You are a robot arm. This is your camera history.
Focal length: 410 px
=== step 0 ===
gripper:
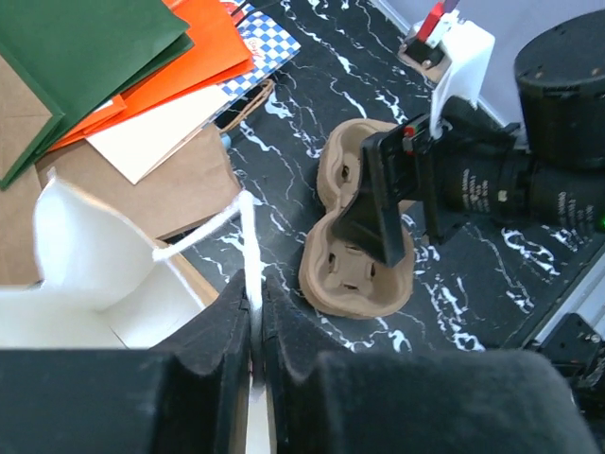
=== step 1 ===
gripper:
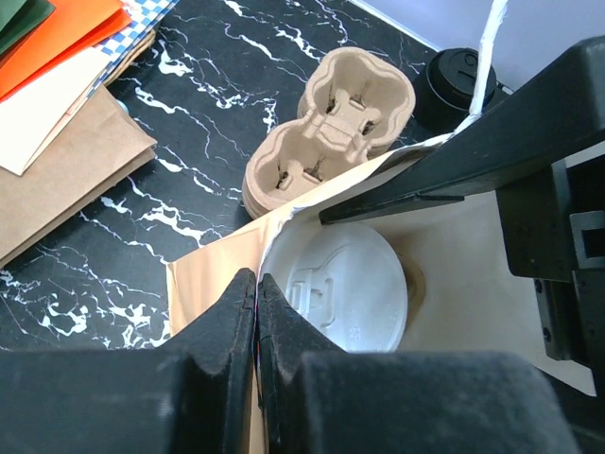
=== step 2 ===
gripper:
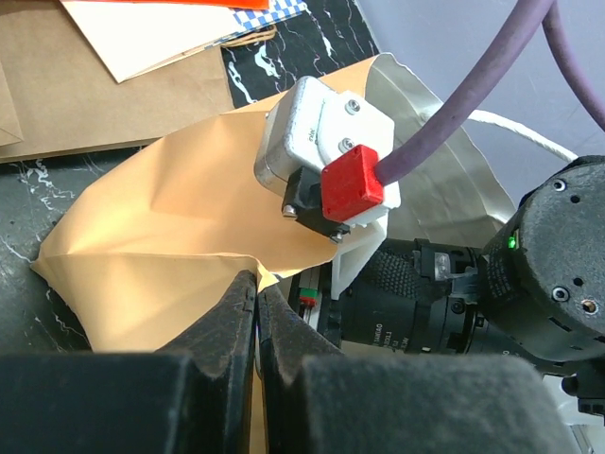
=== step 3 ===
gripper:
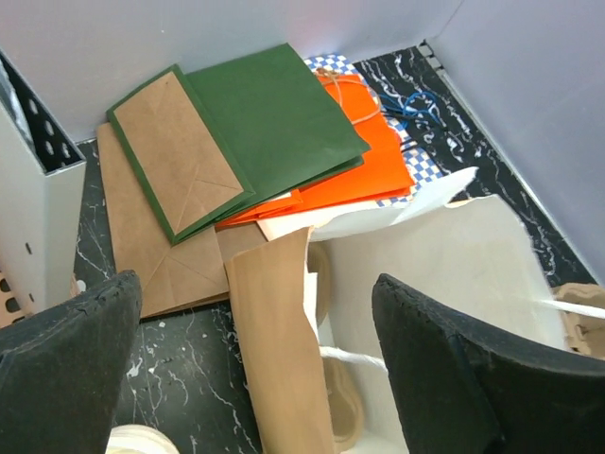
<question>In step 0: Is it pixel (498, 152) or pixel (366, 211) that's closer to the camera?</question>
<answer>That would be pixel (498, 152).</answer>
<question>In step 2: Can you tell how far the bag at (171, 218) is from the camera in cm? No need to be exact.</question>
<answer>Maybe 20 centimeters.</answer>
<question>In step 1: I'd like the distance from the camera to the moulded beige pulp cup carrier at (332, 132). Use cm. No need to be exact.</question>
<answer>Somewhere near 37 centimeters.</answer>
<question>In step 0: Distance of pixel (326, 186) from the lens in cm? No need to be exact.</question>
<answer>45 centimeters or so.</answer>
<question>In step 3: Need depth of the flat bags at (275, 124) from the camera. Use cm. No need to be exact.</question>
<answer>51 centimeters or so.</answer>
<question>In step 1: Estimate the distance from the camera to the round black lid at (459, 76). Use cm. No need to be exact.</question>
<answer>Depth: 49 centimeters.</answer>
